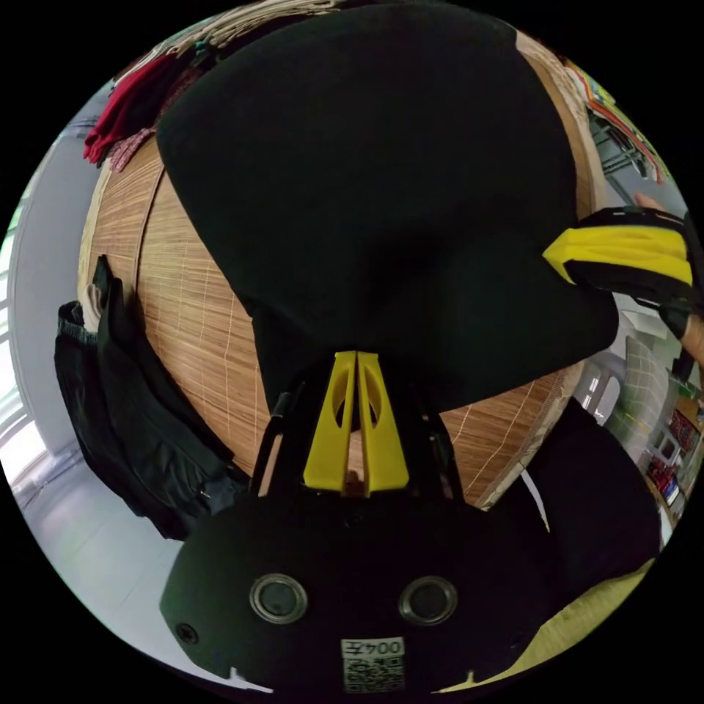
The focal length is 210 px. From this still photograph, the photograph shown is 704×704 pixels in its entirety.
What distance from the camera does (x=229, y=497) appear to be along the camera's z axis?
0.317m

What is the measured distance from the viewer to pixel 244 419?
284mm

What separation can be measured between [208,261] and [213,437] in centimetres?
29.0

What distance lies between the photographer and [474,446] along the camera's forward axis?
22.4 centimetres

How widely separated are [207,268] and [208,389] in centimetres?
18.4

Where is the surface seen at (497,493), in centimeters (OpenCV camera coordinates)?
(23.0, 21.6, 24.1)

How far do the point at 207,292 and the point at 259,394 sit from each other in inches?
6.33

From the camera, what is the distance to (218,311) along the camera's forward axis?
243 mm

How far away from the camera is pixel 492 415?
0.210m

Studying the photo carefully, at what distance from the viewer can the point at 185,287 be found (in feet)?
0.796

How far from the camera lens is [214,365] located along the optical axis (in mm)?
267

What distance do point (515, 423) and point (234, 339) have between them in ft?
1.249

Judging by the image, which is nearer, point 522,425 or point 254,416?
point 522,425

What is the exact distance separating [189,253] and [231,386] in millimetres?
213

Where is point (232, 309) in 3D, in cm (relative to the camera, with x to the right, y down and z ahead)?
(-15.7, -6.4, 23.9)

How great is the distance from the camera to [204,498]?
1.154 ft

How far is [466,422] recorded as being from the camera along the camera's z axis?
21.8cm

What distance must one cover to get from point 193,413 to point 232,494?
17.6cm

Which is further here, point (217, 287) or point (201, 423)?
point (201, 423)

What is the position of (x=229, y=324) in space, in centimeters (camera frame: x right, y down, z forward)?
(-16.6, -4.6, 24.5)

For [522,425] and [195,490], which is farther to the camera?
[195,490]
